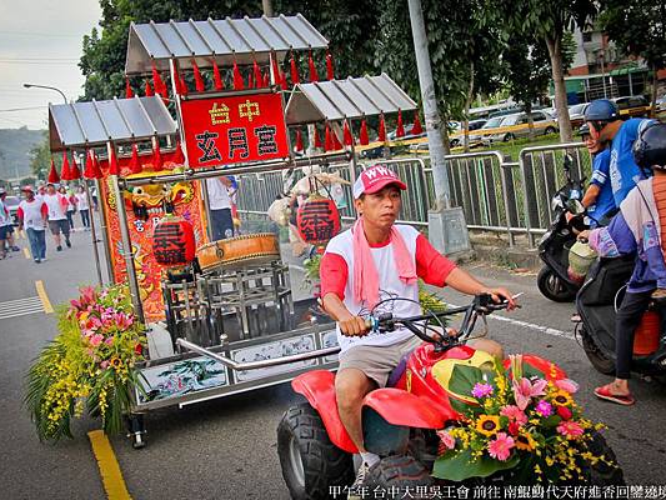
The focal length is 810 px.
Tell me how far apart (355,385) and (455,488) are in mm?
714

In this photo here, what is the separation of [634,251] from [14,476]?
14.9 ft

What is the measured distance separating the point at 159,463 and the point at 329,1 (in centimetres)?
1244

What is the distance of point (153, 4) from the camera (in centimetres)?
1990

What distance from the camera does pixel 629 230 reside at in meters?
5.15

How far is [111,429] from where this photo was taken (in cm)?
597

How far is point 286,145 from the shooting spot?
7.35 meters

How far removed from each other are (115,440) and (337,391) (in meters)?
3.00

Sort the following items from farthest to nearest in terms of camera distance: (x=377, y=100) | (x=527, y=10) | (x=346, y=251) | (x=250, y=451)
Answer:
(x=527, y=10)
(x=377, y=100)
(x=250, y=451)
(x=346, y=251)

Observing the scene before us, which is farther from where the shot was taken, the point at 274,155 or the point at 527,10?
the point at 527,10

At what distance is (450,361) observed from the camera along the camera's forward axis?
3445 mm

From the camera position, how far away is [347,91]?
6811 millimetres

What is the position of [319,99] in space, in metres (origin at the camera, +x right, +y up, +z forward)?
(-0.11, 1.23, 6.65)

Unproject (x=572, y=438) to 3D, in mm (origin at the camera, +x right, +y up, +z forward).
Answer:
(918, -720, 3122)

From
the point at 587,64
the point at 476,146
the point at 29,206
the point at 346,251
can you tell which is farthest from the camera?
the point at 587,64

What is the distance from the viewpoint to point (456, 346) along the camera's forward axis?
357 cm

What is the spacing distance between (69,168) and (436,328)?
370 centimetres

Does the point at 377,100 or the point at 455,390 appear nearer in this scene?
the point at 455,390

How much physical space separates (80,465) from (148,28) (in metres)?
3.75

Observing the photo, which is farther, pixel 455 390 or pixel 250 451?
pixel 250 451

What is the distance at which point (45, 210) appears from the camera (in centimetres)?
2211

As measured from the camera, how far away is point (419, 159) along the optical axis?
44.5 ft

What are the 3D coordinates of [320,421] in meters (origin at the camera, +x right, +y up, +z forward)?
(-0.06, -0.89, 4.19)
